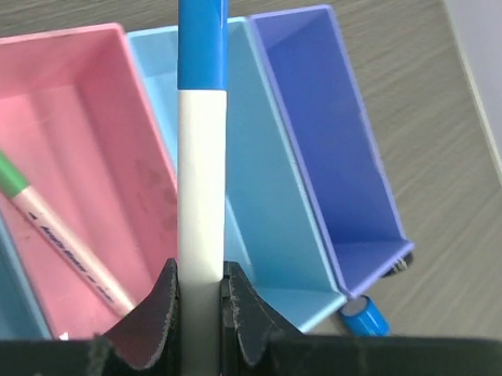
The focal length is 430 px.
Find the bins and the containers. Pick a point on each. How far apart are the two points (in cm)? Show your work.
Bins: at (327, 150), depth ~ 30.0 cm
Containers: at (52, 48), depth ~ 18.1 cm
Gap in the image plane ~ 15.2 cm
Depth gap = 30.0 - 18.1 = 11.9 cm
Distance = sqrt(gap in the image plane**2 + depth gap**2) = sqrt(15.2**2 + 11.9**2) = 19.3 cm
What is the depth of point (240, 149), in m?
0.259
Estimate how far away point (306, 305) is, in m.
0.243
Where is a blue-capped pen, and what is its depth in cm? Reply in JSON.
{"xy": [201, 172], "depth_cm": 11.2}
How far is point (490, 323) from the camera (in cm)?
47.4
